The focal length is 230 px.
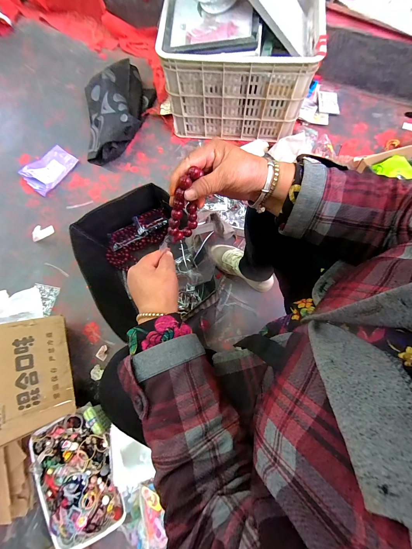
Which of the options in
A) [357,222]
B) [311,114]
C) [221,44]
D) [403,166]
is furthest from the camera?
[311,114]

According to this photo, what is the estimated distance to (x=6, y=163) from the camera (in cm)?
98.1

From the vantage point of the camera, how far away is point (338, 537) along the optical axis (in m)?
0.134

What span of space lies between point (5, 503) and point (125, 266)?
28.29 inches

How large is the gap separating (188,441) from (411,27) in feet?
4.720

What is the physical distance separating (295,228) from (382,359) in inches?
8.10

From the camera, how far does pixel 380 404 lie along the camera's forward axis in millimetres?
139

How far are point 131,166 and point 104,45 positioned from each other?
762mm

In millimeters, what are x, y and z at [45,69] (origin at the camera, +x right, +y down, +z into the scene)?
(-814, -1041, 1166)

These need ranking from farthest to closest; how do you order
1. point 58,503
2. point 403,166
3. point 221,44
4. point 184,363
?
1. point 403,166
2. point 221,44
3. point 58,503
4. point 184,363

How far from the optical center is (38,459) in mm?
595

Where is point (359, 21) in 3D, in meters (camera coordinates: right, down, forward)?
(0.567, -0.938, 0.848)

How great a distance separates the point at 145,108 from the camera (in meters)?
1.017

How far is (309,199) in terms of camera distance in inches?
11.25

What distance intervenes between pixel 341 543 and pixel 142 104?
1.320 m

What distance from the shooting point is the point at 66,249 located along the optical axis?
2.869 feet

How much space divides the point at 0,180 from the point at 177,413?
4.022ft

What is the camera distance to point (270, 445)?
0.205m

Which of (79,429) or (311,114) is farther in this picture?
(311,114)

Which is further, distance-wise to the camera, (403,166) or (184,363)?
(403,166)

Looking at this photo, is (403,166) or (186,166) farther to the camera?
(403,166)

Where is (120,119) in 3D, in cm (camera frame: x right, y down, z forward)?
(-31.8, -57.9, 85.7)

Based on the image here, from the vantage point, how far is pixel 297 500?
6.34 inches
